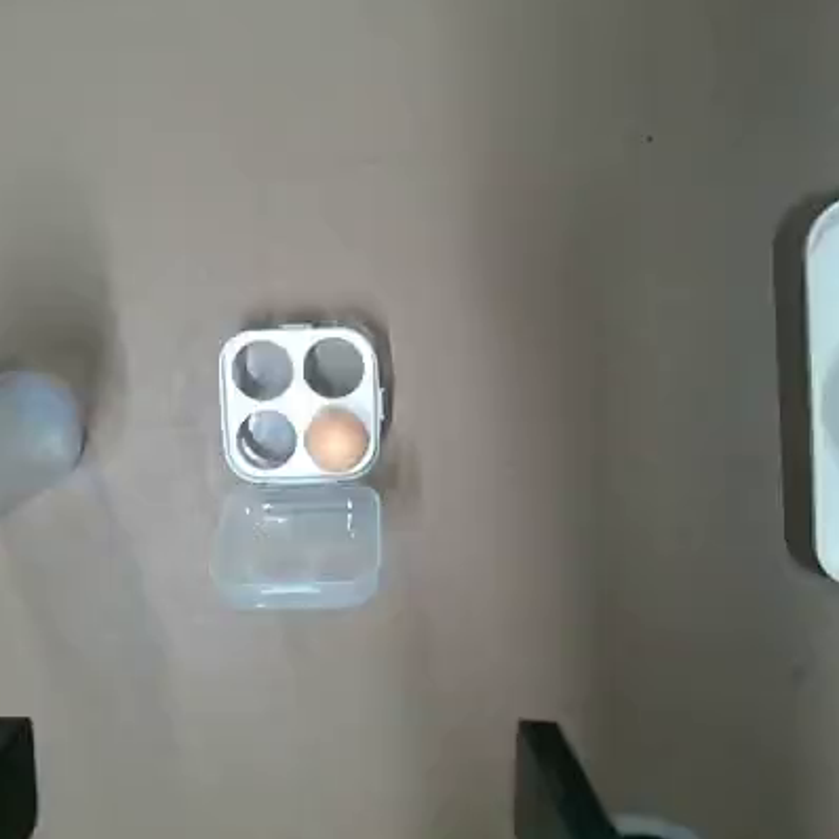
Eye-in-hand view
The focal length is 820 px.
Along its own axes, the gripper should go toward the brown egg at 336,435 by 10 mm to the right and 23 mm up.
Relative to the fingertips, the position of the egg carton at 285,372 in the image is higher.
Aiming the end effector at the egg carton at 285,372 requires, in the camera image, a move up.
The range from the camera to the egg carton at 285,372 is 553 mm.
